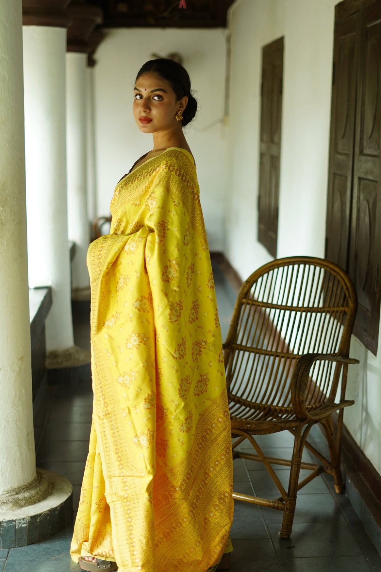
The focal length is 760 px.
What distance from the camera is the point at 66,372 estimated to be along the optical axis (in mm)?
5285

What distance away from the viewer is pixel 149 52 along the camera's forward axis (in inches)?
402

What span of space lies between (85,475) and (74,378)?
8.11 ft

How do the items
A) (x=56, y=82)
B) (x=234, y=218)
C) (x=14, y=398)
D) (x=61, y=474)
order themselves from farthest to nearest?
(x=234, y=218), (x=56, y=82), (x=61, y=474), (x=14, y=398)

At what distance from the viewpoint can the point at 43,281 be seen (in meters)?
5.17

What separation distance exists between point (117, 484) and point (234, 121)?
24.0ft

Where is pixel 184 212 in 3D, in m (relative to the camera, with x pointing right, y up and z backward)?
(-0.02, 0.25, -2.60)

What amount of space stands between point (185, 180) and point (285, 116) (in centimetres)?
333

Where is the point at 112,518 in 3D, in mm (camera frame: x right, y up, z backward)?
(-269, -806, -2662)

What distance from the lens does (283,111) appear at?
19.2 feet

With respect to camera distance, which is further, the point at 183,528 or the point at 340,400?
the point at 340,400

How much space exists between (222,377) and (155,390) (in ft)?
0.97

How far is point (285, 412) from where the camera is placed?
10.9 feet

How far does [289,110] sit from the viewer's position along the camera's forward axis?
18.3 feet

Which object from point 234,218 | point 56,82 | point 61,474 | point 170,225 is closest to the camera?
point 170,225

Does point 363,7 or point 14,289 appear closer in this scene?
point 14,289

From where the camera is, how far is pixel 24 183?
121 inches

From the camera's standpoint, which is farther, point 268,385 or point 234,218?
point 234,218

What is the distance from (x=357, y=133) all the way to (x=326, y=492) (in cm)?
171

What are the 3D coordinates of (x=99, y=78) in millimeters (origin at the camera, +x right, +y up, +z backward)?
(-1222, 2782, -10243)

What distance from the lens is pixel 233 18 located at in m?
9.36

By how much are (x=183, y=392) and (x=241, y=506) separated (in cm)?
107

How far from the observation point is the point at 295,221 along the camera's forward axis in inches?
209
